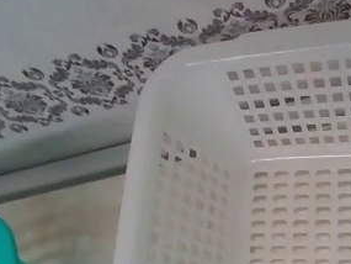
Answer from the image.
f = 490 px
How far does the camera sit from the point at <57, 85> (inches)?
15.1 in
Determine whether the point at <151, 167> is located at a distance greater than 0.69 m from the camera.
no
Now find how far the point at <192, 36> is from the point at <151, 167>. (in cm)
10.1 cm
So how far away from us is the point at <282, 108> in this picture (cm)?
32.1 cm
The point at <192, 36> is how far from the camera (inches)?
13.4 in
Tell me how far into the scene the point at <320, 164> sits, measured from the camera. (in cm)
34.4 cm
